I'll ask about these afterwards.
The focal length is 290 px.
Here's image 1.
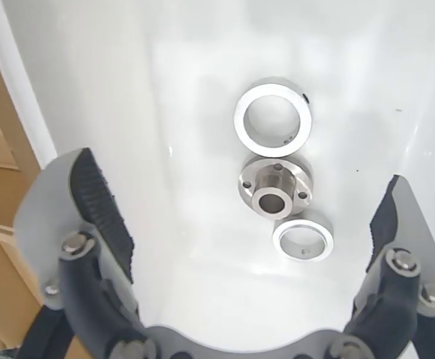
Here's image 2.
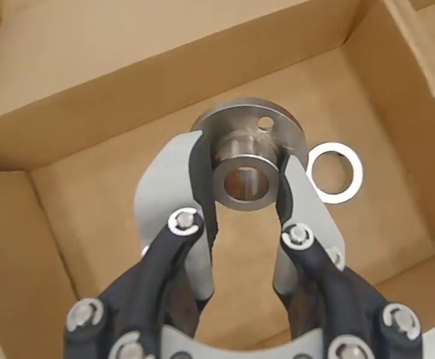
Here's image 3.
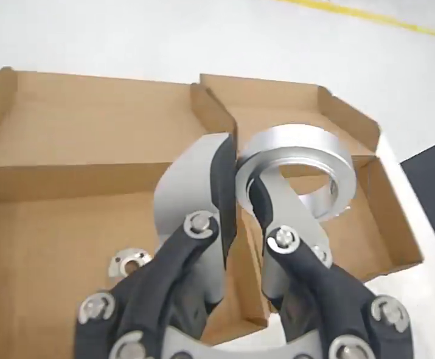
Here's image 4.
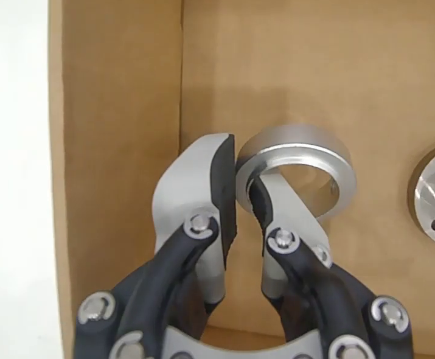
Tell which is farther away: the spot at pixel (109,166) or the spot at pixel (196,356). The spot at pixel (109,166).
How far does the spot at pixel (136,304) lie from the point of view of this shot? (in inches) 2.7 in.
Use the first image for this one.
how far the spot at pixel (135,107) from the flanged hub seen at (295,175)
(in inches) 5.1 in.
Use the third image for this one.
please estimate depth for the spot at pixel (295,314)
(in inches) 3.4 in.
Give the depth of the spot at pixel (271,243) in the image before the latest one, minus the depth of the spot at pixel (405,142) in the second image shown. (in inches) -5.4 in.
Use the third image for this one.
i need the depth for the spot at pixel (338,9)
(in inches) 92.2 in.
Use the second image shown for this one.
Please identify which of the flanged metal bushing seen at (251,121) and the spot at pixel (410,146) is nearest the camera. The flanged metal bushing seen at (251,121).
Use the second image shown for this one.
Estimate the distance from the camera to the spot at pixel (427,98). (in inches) 7.2 in.
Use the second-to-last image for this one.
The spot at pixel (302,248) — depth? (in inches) 3.3 in.
